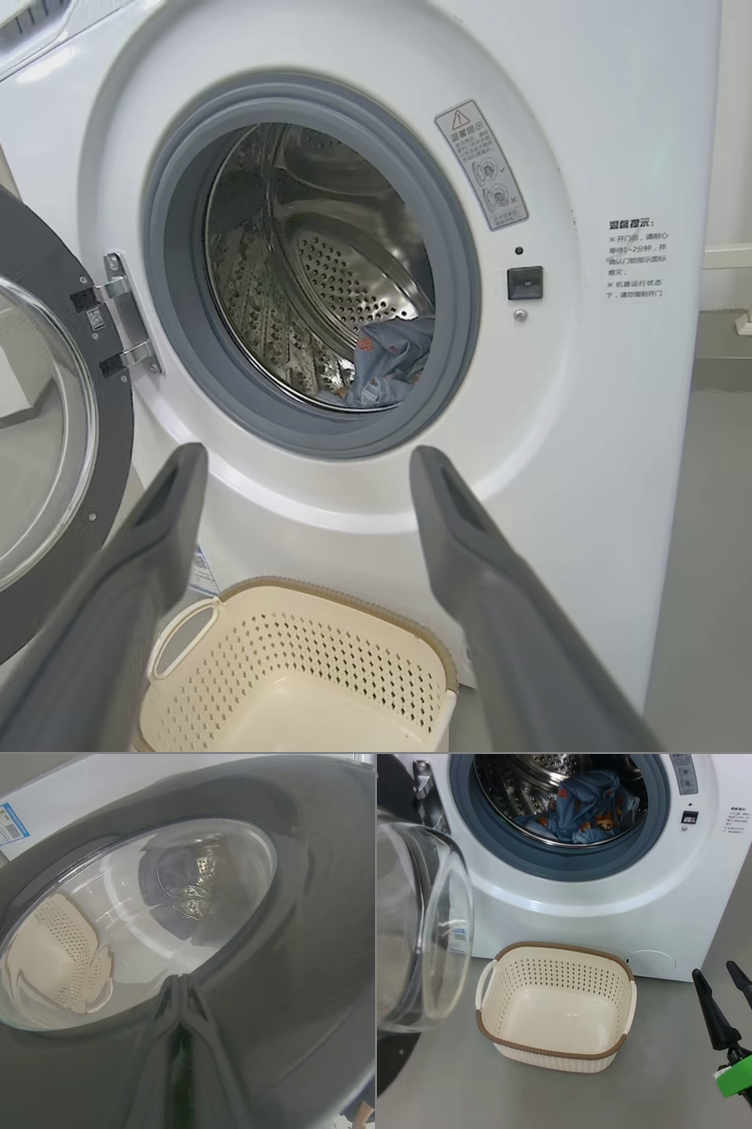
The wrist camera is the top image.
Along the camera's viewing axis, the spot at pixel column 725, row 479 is 825 mm out.
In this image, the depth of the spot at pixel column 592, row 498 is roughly 394 mm.
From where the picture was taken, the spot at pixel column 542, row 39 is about 281 mm away.
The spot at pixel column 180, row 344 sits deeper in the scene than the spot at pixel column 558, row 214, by 186 mm.
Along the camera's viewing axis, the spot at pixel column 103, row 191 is 459 mm out.
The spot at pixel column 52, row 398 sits 470 mm from the camera.
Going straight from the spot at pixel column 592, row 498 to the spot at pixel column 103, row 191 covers 498 mm.
